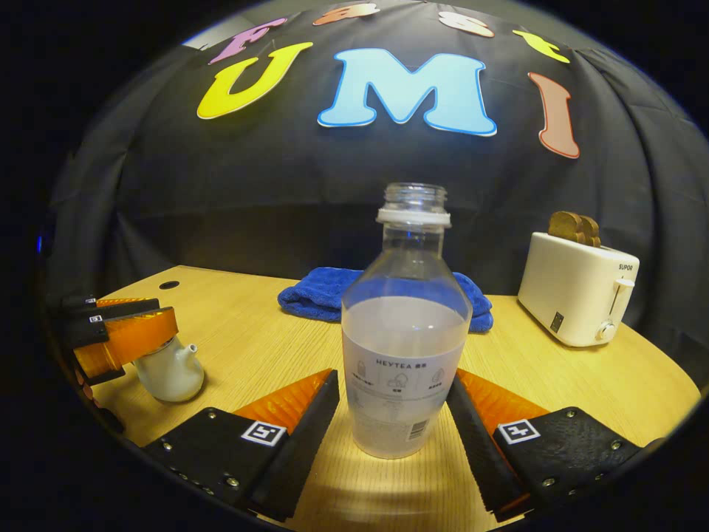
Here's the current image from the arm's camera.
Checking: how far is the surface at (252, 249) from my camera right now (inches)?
20 inches from the camera.
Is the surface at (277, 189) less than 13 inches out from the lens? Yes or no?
No.
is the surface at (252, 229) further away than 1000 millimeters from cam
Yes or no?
No.
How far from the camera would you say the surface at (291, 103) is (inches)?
15 inches, roughly.
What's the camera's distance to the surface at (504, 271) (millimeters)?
I'd estimate 422 millimeters.
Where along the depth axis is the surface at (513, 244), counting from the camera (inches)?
About 16 inches.
